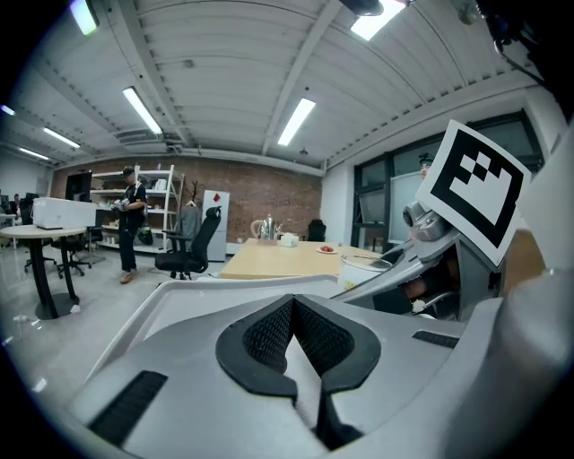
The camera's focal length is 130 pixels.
I want to know how far pixel (x=303, y=205) is from the camera.
3.91 meters

is the camera less than 1.9 meters away from pixel (x=204, y=142)
no

Give me the range from the camera to pixel (x=330, y=193).
3.67 meters

Pixel (x=255, y=290) and pixel (x=292, y=131): which is further from the camera?
pixel (x=292, y=131)

Estimate the camera's range to pixel (x=223, y=115).
1.94 meters

Can you tell how far pixel (x=404, y=159) is from the camera?
1.99 meters

